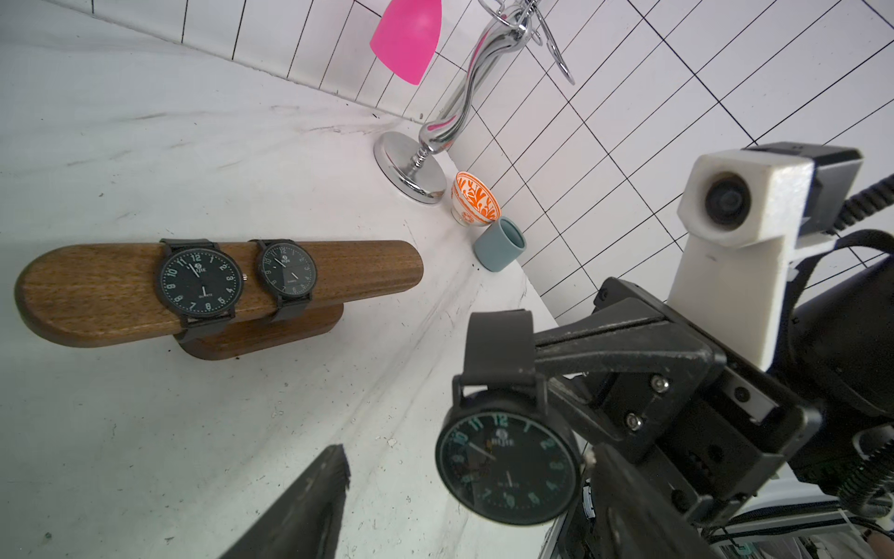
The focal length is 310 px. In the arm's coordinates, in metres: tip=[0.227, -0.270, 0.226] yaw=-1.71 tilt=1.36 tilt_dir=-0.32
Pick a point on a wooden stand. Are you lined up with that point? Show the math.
Wooden stand: pixel (100, 299)
Where the gripper would land if lowered straight down: (456, 461)
Offset right in the picture: about -0.130 m
Offset up in the picture: about 0.072 m
Picture right, in the arm's axes = (cos(yaw), sin(yaw)) = (cos(-1.71), sin(-1.71)) = (-0.139, -0.990)
Picture up, in the arm's axes = (-sin(yaw), cos(yaw)) = (0.990, -0.139)
Move = offset right * picture right + offset up * picture up = -0.130 * (-0.139, -0.990) + 0.072 * (0.990, -0.139) = (0.089, 0.119) m
New position = tip + move = (0.227, -0.270) + (0.089, 0.119) = (0.316, -0.151) m
Distance to move = sqrt(0.089^2 + 0.119^2) = 0.149 m
Lined up (within 0.02 m)? 0.149 >= 0.02, so no
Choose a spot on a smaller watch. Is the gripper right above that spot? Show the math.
Smaller watch: pixel (287, 269)
Where the gripper would land if lowered straight down: (456, 461)
Offset right in the picture: about -0.067 m
Offset up in the picture: about 0.134 m
Picture right, in the arm's axes = (cos(yaw), sin(yaw)) = (cos(-1.71), sin(-1.71)) = (-0.139, -0.990)
Picture up, in the arm's axes = (-sin(yaw), cos(yaw)) = (0.990, -0.139)
Move = offset right * picture right + offset up * picture up = -0.067 * (-0.139, -0.990) + 0.134 * (0.990, -0.139) = (0.142, 0.048) m
New position = tip + move = (0.227, -0.270) + (0.142, 0.048) = (0.369, -0.222) m
Distance to move = sqrt(0.142^2 + 0.048^2) = 0.150 m
Lined up (within 0.02 m)? 0.150 >= 0.02, so no
